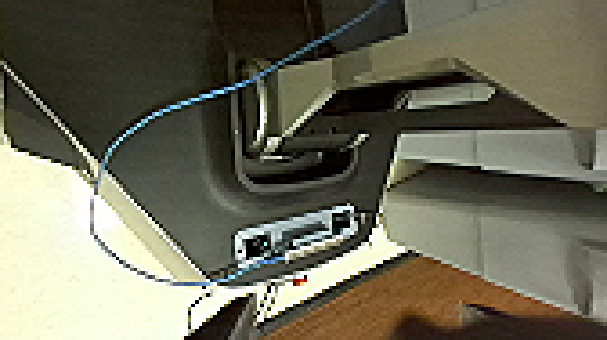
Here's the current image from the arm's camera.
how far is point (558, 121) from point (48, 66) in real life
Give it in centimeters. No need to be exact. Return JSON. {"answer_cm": 44}
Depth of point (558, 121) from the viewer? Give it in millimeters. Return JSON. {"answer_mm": 180}
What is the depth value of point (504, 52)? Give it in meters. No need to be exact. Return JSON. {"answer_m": 0.19}
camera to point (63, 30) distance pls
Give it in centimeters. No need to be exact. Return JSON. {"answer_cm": 35}
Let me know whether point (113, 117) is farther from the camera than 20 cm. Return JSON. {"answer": true}
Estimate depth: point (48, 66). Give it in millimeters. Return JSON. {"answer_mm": 338}
